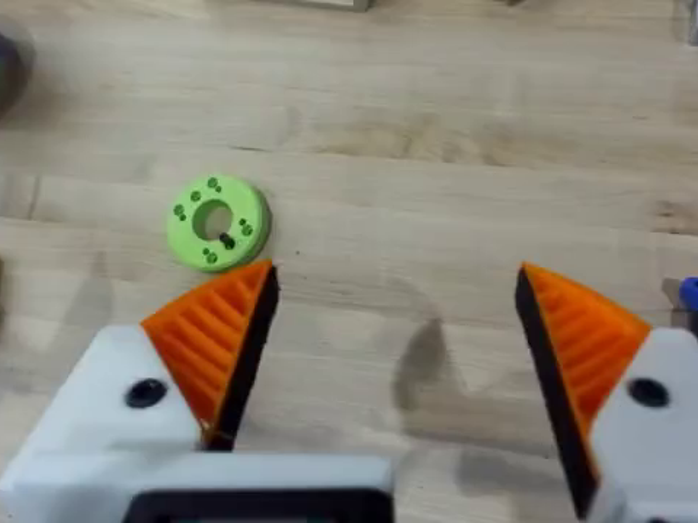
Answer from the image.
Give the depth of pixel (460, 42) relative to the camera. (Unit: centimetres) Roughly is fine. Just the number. 47
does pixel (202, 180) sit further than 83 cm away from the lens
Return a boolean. false
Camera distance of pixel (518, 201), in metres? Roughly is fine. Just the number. 0.43
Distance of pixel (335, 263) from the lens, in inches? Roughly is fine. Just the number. 18
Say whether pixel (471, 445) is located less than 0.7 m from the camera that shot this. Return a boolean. true
